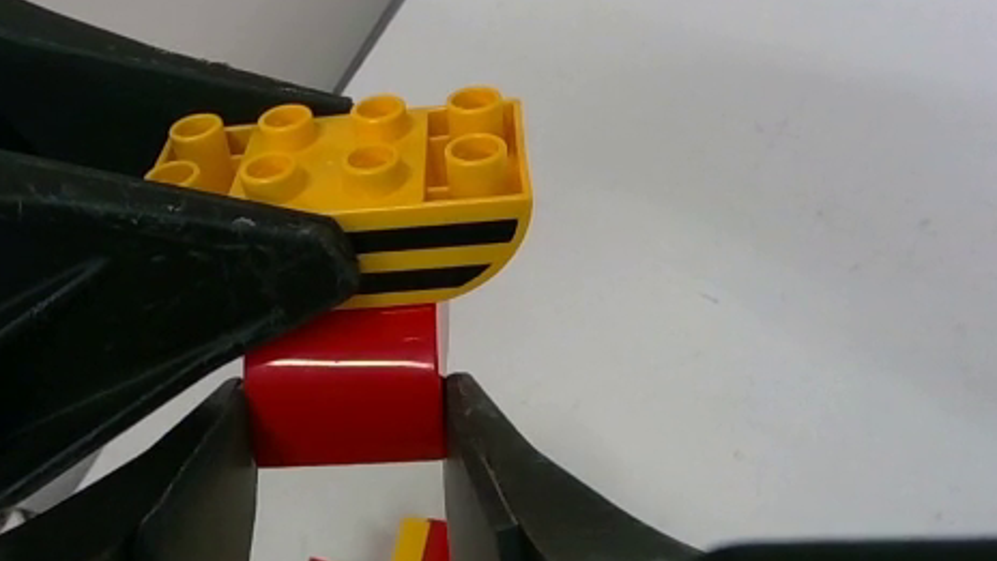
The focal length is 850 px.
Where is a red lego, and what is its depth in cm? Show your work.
Location: (347, 390)
Opposite edges: (245, 390), (441, 382)
Size in pixels = sqrt((441 - 245)^2 + (390 - 382)^2) = 196 px
Real size ≈ 3.1 cm
Depth = focal length * real size / size in pixels = 850 * 3.1 / 196 = 13.4 cm
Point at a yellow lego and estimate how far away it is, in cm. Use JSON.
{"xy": [428, 185], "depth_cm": 13.2}
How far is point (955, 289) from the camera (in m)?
0.351
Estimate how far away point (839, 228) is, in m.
0.394
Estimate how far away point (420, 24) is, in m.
0.684
